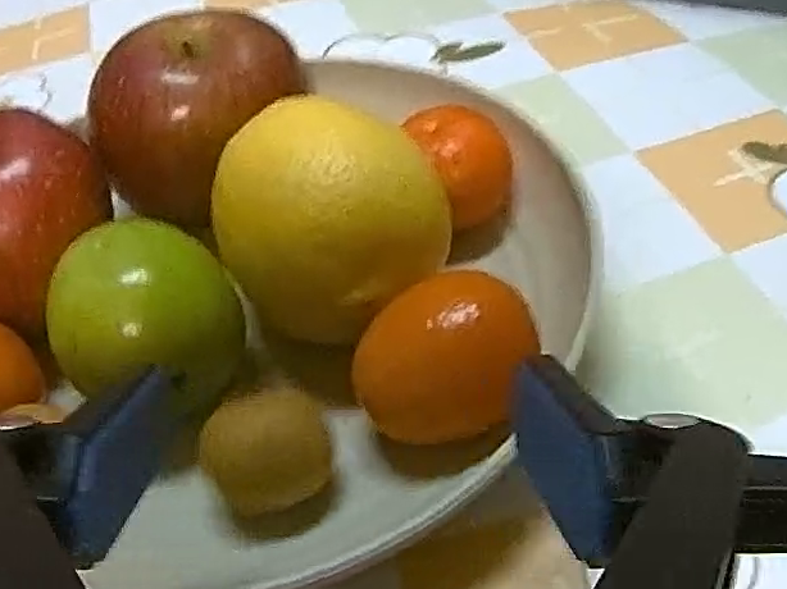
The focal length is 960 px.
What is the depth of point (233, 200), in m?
0.220
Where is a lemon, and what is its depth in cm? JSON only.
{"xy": [332, 214], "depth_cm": 20.6}
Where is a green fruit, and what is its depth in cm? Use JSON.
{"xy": [140, 295], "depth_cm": 20.2}
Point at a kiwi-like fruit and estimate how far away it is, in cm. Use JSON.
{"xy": [268, 451], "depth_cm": 18.6}
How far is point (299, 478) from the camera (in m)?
0.188
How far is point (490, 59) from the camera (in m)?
0.344
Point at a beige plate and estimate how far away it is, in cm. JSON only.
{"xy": [182, 548], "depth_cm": 19.1}
